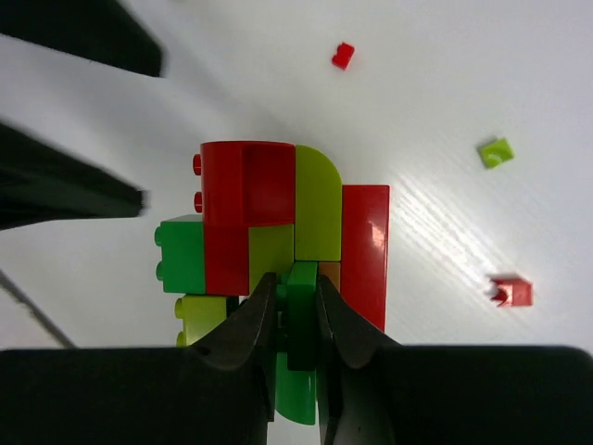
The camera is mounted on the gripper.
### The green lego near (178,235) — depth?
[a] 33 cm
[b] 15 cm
b

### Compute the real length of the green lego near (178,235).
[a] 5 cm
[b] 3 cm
b

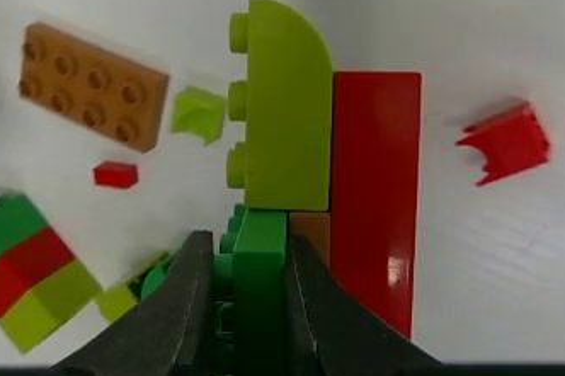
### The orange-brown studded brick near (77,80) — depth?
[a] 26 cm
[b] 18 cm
a

